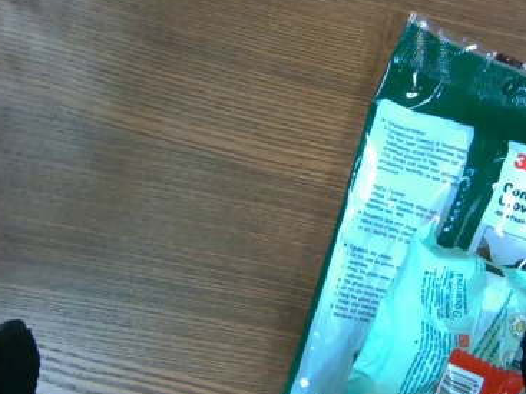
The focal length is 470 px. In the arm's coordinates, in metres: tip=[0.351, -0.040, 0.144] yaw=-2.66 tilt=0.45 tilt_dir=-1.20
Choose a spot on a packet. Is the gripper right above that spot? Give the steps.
Packet: at (456, 93)
Spot straight below the gripper: (262, 243)
Error right in the image ≈ 0.101 m
Error up in the image ≈ 0.080 m
Image right, in the arm's axes = (cos(yaw), sin(yaw)) = (cos(-2.66), sin(-2.66)) = (-0.886, -0.463)
Image up, in the arm's axes = (-sin(yaw), cos(yaw)) = (0.463, -0.886)
Move = error right · image right + error up · image up = 0.101 · (-0.886, -0.463) + 0.080 · (0.463, -0.886) = (-0.052, -0.118) m
New position = tip + move = (0.351, -0.040) + (-0.052, -0.118) = (0.299, -0.158) m
Distance to move = √((-0.052)² + (-0.118)²) = 0.129 m
Lined up (within 0.02 m)? 0.129 ≥ 0.02, so no
